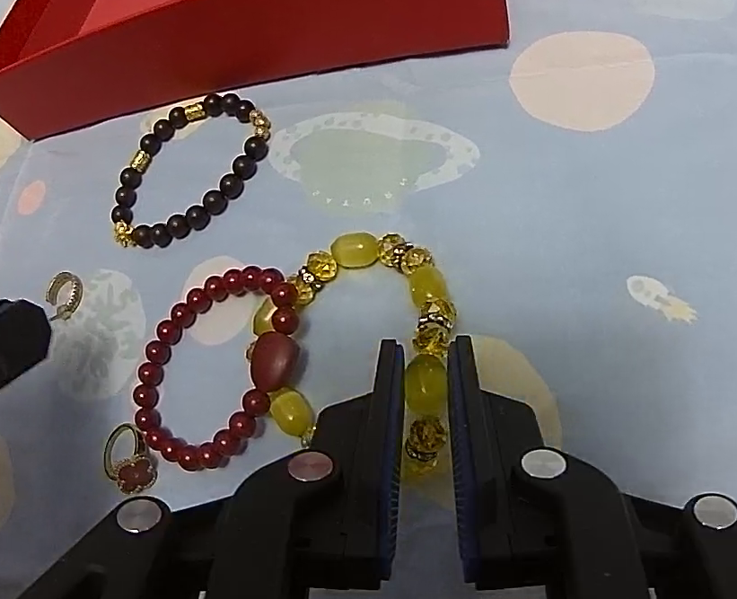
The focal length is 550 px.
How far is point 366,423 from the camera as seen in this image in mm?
96

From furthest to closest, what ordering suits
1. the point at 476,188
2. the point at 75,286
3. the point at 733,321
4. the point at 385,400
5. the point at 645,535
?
the point at 75,286 → the point at 476,188 → the point at 733,321 → the point at 385,400 → the point at 645,535

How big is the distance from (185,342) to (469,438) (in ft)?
0.380

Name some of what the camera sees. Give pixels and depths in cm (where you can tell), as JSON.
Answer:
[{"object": "red bead bracelet", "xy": [219, 374]}, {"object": "dark bead bracelet", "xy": [192, 176]}, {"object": "red box", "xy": [246, 50], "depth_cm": 18.4}, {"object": "yellow bead bracelet", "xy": [372, 329]}, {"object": "red-stone ring", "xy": [129, 463]}]

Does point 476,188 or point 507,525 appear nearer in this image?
point 507,525

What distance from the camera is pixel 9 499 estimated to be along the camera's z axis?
17.8cm

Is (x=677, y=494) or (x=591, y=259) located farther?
(x=591, y=259)

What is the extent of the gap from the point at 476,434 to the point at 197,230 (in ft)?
0.441

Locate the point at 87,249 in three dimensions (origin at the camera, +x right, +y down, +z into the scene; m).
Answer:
(-0.114, -0.017, 0.205)

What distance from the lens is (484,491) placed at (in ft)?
0.257

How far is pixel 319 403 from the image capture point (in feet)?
0.512

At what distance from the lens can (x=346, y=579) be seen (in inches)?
2.85

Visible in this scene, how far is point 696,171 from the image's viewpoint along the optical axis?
142 millimetres

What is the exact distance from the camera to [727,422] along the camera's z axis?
0.392 ft

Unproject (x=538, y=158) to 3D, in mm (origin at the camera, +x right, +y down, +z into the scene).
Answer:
(51, -42, 159)

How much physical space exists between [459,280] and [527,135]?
0.052 m

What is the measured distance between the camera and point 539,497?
7.5 cm

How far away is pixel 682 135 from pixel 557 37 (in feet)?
0.191
